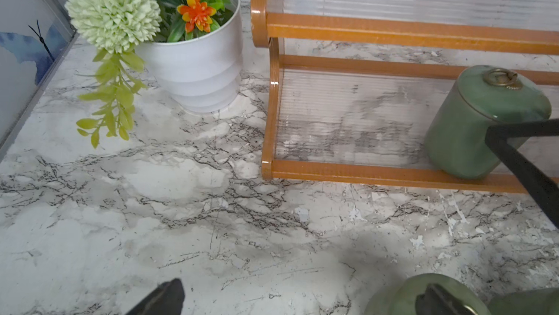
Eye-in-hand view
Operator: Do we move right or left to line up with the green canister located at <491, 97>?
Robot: Right
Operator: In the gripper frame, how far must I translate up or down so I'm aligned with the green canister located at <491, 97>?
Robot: Up 2.8 centimetres
